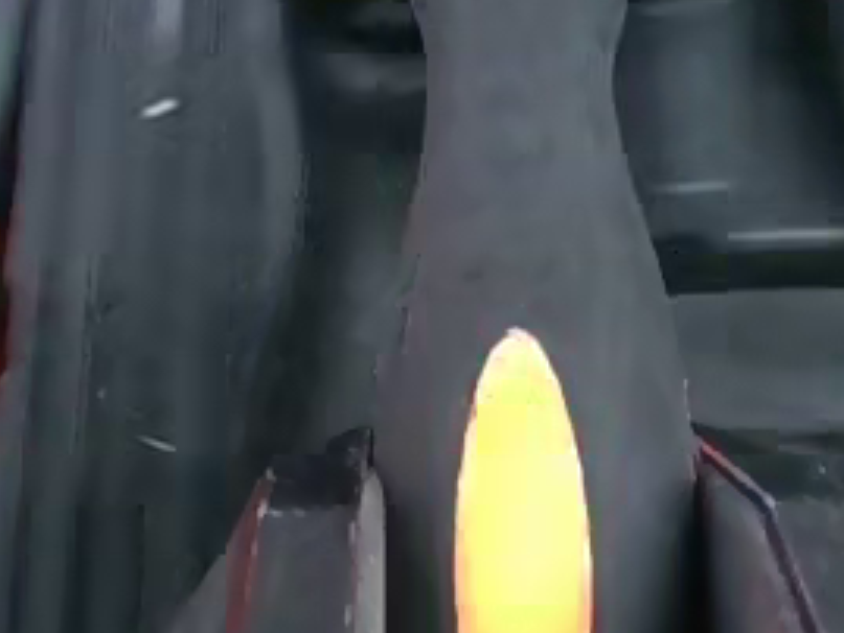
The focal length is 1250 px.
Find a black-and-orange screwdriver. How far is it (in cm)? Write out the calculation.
Pixel: (528, 440)
Edges: (392, 351), (677, 338)
Apparent size = √((677 − 392)² + (351 − 338)²) = 285 px
Real size ≈ 2.0 cm
Distance from the camera = focal length × real size / apparent size = 1250 × 2.0 / 285 = 8.8 cm
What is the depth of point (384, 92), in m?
0.139
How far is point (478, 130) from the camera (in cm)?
9.3
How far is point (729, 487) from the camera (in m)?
0.079
